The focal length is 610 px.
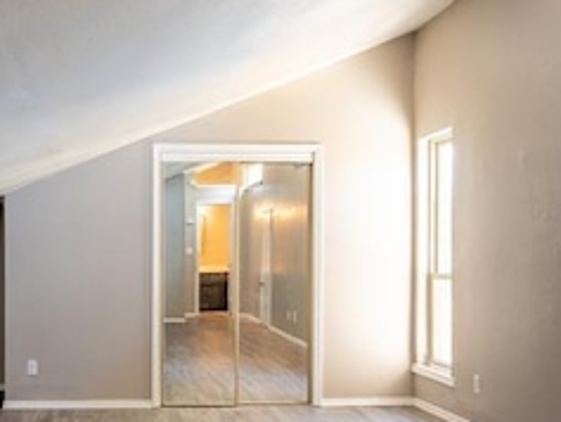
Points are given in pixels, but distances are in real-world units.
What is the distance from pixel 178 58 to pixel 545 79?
91.5 inches

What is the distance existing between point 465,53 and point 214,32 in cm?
265

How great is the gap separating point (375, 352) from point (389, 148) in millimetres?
1641

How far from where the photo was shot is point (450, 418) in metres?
4.71

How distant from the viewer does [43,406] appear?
444 centimetres

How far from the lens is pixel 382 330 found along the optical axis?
17.2 ft

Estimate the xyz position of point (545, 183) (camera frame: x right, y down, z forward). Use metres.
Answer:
(1.42, -0.12, 4.08)

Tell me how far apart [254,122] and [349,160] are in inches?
32.2

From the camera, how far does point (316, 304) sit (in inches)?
201

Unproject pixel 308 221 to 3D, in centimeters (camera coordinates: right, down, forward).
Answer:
(16, 11, 522)

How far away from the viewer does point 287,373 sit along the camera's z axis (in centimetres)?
519

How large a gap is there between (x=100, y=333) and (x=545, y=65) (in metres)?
3.40

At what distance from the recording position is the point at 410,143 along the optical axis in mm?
5431

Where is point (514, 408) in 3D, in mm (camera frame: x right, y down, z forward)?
(1350, 1235, 4142)

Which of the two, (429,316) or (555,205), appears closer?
(555,205)

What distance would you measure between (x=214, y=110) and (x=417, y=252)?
198 centimetres

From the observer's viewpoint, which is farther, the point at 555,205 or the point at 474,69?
the point at 474,69

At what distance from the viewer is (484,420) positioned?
4.40 metres

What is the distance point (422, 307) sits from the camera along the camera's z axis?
17.3ft

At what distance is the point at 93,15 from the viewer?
1.87 m

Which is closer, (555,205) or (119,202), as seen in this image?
(555,205)
